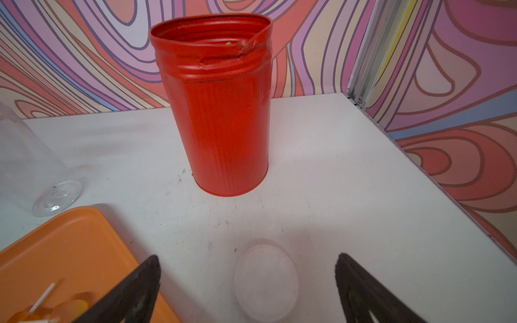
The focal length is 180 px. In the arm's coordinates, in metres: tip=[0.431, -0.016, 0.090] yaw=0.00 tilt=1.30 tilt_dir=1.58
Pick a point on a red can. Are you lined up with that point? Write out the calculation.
Red can: at (224, 125)
Where the gripper would land, going straight down: (251, 300)
Error right in the image ~ -0.024 m
Error up in the image ~ 0.100 m
Image right, in the arm's axes = (cos(yaw), sin(yaw)) = (cos(0.00), sin(0.00)) = (1.000, 0.000)
Image up, in the arm's axes = (-sin(yaw), cos(yaw)) = (0.000, 1.000)
Move = error right * image right + error up * image up = -0.024 * (1.000, 0.000) + 0.100 * (0.000, 1.000) = (-0.024, 0.100) m
Target = tip + move = (0.431, -0.016) + (-0.024, 0.100) = (0.407, 0.084) m
Length of the move = sqrt((-0.024)**2 + 0.100**2) = 0.103 m
Lined up (within 0.02 m)? 0.103 >= 0.02, so no
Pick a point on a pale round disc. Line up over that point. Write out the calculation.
Pale round disc: at (265, 281)
Where the gripper would land, going straight down: (251, 300)
Error right in the image ~ 0.012 m
Error up in the image ~ 0.011 m
Image right, in the arm's axes = (cos(yaw), sin(yaw)) = (cos(0.00), sin(0.00)) = (1.000, 0.000)
Image up, in the arm's axes = (-sin(yaw), cos(yaw)) = (0.000, 1.000)
Move = error right * image right + error up * image up = 0.012 * (1.000, 0.000) + 0.011 * (0.000, 1.000) = (0.012, 0.011) m
Target = tip + move = (0.431, -0.016) + (0.012, 0.011) = (0.443, -0.005) m
Length of the move = sqrt(0.012**2 + 0.011**2) = 0.016 m
Lined up before the move (within 0.02 m)? 0.016 < 0.02, so yes
